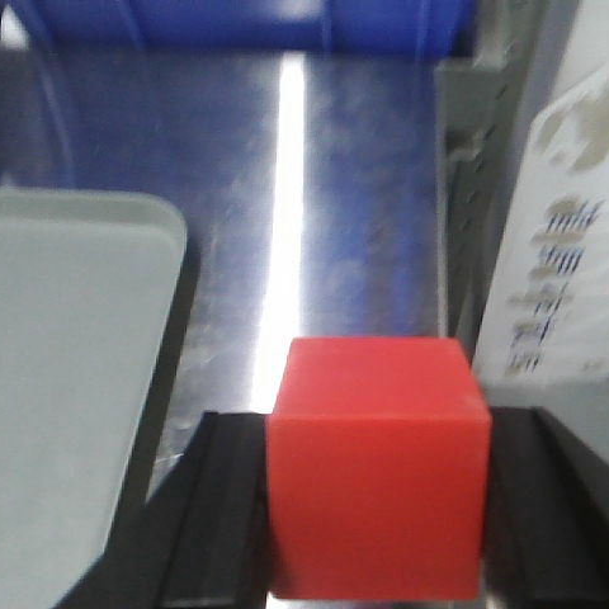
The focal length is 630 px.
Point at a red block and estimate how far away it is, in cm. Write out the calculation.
Position in the image: (379, 421)
Opposite edges: (268, 468), (486, 468)
Size in pixels = 486 - 268 = 218 px
Actual size ≈ 3.2 cm
Distance from the camera = focal length * actual size / size in pixels = 630 * 3.2 / 218 = 9.2 cm
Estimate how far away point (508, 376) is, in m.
1.143
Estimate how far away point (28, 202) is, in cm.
33.6
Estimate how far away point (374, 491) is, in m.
0.092
